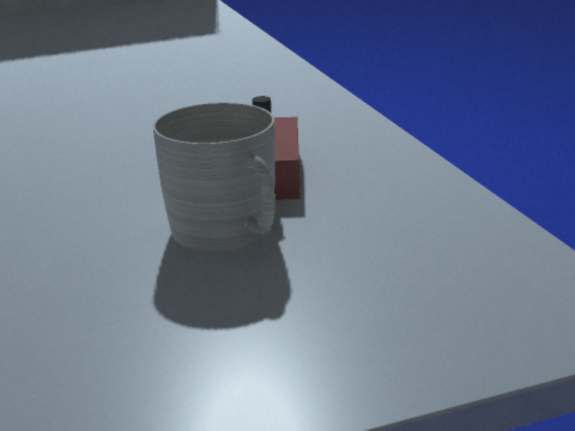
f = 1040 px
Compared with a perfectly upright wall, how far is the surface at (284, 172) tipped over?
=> roughly 0°
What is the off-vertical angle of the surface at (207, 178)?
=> roughly 2°
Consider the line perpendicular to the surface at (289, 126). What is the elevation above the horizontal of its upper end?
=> roughly 90°
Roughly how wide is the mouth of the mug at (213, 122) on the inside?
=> roughly 0.09m
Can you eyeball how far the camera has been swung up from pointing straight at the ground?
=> roughly 65°
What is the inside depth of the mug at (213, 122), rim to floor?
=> roughly 0.09m
